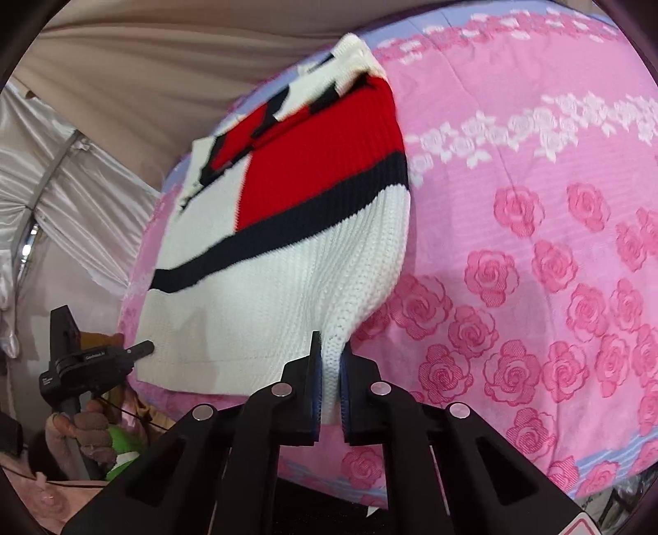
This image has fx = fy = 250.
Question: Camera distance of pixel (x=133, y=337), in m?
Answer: 0.441 m

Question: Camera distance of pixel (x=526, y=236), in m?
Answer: 0.121 m

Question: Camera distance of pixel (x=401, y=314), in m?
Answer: 0.152 m

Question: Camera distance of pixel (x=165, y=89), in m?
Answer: 0.477 m

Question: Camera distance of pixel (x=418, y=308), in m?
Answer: 0.147 m

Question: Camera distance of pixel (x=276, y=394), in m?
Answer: 0.074 m

